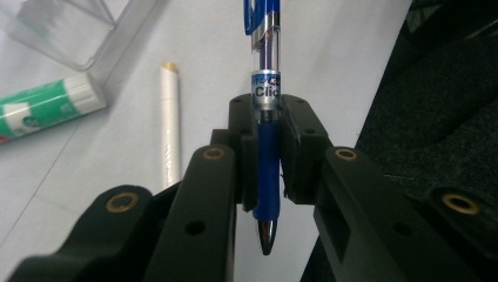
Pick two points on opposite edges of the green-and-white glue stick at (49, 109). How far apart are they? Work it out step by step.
True size ≈ 2.5 cm
Endpoints: (41, 85), (54, 124)
Size in pixels = √((54 − 41)² + (124 − 85)²) = 41 px
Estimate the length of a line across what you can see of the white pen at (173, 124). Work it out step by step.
True size ≈ 1.3 cm
Endpoints: (162, 125), (180, 124)
Size in pixels = √((180 − 162)² + (125 − 124)²) = 18 px
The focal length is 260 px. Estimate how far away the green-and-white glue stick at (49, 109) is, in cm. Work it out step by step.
Depth = focal length × true size / size in pixels = 260 × 2.5 / 41 = 15.9 cm
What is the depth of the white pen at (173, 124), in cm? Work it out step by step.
Depth = focal length × true size / size in pixels = 260 × 1.3 / 18 = 18.8 cm
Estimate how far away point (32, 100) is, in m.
0.15
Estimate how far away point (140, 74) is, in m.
0.19
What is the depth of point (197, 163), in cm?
7.4
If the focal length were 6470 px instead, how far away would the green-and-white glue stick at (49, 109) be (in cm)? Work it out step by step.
Depth = focal length × true size / size in pixels = 6470 × 2.5 / 41 = 394.5 cm
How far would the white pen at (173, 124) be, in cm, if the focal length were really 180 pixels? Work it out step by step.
Depth = focal length × true size / size in pixels = 180 × 1.3 / 18 = 13.0 cm
